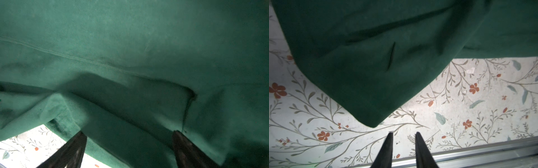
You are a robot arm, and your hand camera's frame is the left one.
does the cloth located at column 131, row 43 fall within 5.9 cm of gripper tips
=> Nope
